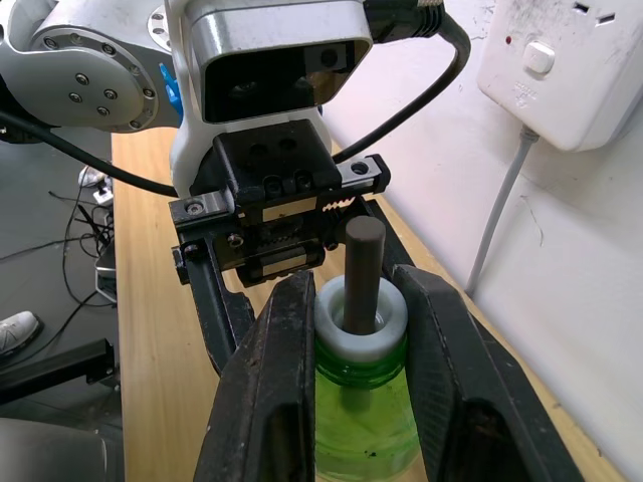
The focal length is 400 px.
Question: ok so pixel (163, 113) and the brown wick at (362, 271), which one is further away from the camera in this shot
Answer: Pixel (163, 113) sits farther back.

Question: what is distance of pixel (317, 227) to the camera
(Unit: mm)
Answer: Around 151 mm.

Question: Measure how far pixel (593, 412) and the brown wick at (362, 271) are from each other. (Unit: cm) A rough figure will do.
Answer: roughly 29 cm

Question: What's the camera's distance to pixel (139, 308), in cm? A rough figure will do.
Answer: It's about 33 cm away.

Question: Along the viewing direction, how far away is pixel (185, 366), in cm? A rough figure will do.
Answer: Depth: 29 cm.

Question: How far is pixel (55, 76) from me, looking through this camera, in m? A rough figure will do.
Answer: I'd say 0.16 m.

